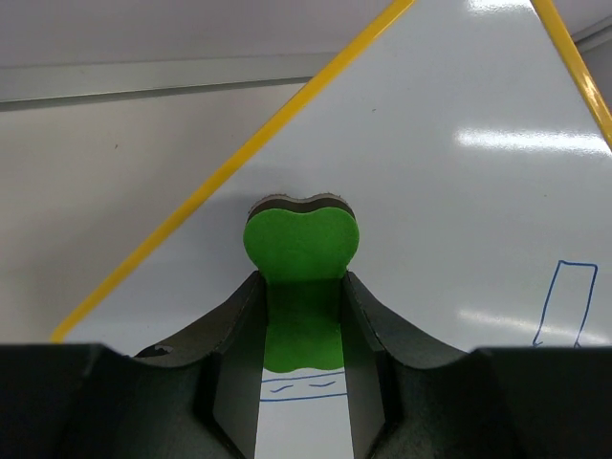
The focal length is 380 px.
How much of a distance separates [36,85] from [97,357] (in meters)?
0.270

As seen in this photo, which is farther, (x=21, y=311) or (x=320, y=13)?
(x=320, y=13)

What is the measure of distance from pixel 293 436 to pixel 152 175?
195 mm

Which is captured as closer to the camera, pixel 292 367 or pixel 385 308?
pixel 385 308

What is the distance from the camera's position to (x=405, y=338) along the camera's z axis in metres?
0.082

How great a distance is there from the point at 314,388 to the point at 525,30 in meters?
0.197

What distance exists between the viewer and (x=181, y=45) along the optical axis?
27.3cm

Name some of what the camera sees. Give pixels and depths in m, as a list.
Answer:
- eraser (301, 287): 0.135 m

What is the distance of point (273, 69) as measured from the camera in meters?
0.319

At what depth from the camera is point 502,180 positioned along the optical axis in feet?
0.569

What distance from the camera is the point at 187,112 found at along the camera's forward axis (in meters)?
0.280

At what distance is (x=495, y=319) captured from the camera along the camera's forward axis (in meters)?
0.203

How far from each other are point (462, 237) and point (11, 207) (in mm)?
255

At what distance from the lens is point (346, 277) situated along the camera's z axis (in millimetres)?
135

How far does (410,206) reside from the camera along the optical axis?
0.571 ft

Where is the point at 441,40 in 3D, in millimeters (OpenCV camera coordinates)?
(53, -78, 148)

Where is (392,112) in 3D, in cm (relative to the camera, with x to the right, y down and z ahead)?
(3.5, -5.2, 15.7)

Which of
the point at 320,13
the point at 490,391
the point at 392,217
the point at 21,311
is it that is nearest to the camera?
the point at 490,391
